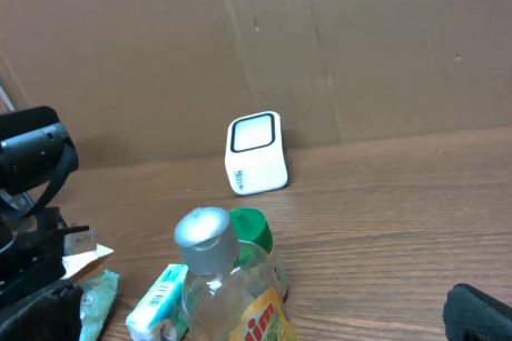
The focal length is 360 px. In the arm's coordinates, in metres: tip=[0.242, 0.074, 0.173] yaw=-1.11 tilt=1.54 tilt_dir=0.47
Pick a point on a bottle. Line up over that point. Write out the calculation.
Bottle: pixel (245, 338)
Where the gripper would land: below the picture
Error right in the picture ~ -0.040 m
Error up in the picture ~ 0.067 m
Picture right, in the arm's axes = (cos(yaw), sin(yaw)) = (cos(-1.11), sin(-1.11)) = (0.445, -0.896)
Picture up, in the arm's axes = (-sin(yaw), cos(yaw)) = (0.896, 0.445)
Move = error right * picture right + error up * picture up = -0.040 * (0.445, -0.896) + 0.067 * (0.896, 0.445) = (0.042, 0.066) m
Target = tip + move = (0.242, 0.074) + (0.042, 0.066) = (0.284, 0.140) m
Distance to move = sqrt(0.042**2 + 0.066**2) = 0.078 m
Lined up to begin with (within 0.02 m)? 0.078 >= 0.02, so no
